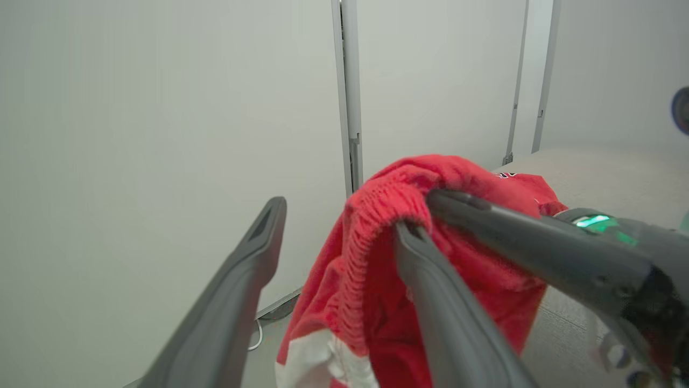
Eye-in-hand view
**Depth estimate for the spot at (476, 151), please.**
Roughly 125.0 cm from the viewpoint.

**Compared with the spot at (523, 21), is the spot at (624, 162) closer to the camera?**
Yes

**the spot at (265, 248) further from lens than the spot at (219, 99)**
No

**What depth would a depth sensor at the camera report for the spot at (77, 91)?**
It's 40.8 cm away.

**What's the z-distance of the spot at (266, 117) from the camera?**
Somewhere near 61.5 cm.

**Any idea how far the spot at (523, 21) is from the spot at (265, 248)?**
Roughly 161.1 cm.

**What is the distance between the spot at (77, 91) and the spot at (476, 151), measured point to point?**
It comes to 135.6 cm.

